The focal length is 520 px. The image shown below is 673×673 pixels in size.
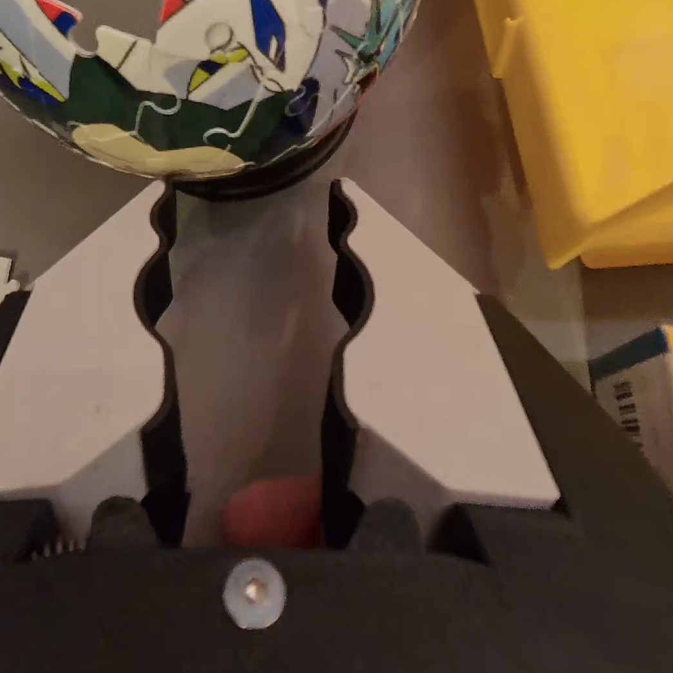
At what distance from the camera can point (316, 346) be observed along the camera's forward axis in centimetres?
16.9

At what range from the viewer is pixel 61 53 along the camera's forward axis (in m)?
0.080

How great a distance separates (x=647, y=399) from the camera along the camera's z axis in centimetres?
12.9

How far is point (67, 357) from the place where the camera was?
0.248ft

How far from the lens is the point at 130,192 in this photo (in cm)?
18.2

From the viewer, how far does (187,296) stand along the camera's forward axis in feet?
0.571

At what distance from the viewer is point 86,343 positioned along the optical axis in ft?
0.256

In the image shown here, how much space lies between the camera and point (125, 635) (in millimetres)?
50
